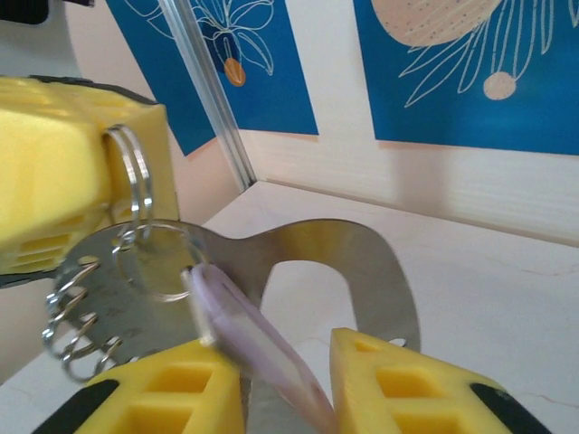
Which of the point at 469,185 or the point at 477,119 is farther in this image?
the point at 469,185

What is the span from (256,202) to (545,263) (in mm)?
547

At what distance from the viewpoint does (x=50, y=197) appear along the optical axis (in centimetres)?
6.5

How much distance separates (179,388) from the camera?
0.073 meters

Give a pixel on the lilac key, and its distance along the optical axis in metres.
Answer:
[258,347], 0.073 metres

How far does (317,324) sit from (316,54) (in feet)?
1.402

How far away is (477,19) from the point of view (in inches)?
16.13

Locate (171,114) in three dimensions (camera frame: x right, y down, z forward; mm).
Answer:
(-251, -221, 764)

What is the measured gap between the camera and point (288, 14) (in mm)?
573

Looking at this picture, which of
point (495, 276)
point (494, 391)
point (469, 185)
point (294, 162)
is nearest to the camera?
point (494, 391)

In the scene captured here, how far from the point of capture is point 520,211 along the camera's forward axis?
1.686ft

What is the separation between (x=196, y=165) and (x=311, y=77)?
14.08 inches

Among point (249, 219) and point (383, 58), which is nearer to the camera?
point (383, 58)

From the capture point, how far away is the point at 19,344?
638mm

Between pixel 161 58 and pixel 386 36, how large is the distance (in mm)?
465

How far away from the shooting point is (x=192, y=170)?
0.829 m

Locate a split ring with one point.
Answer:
(137,181)

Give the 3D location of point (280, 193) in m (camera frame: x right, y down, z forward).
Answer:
(-0.016, -0.053, 0.812)

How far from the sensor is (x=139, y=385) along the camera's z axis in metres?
0.063
